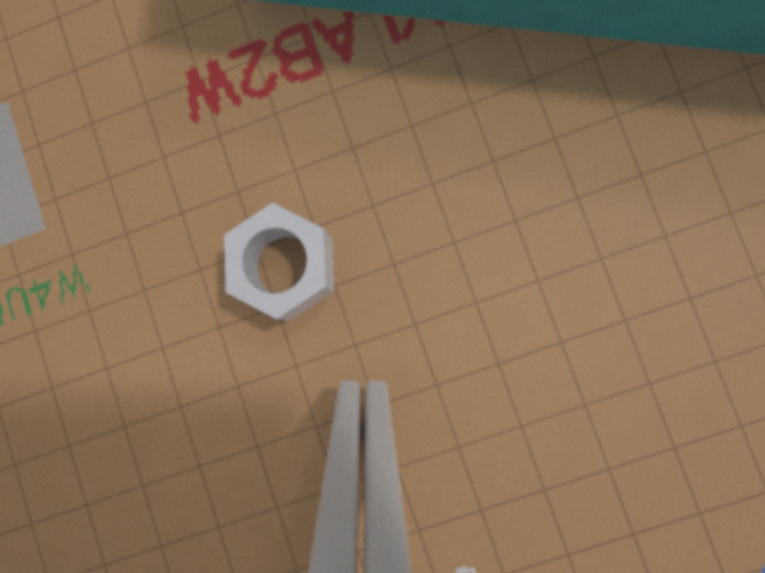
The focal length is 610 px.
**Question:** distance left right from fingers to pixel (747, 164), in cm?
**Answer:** 6.2 centimetres to the right.

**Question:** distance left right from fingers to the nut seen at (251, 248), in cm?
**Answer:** 1.8 centimetres to the left.

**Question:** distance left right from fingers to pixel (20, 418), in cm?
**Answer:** 6.1 centimetres to the left.

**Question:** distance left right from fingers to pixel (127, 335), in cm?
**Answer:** 4.1 centimetres to the left.

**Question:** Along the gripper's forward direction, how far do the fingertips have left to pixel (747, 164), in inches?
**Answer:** About 0.8 inches.

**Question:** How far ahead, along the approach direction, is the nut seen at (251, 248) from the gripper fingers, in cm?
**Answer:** About 1.5 centimetres.

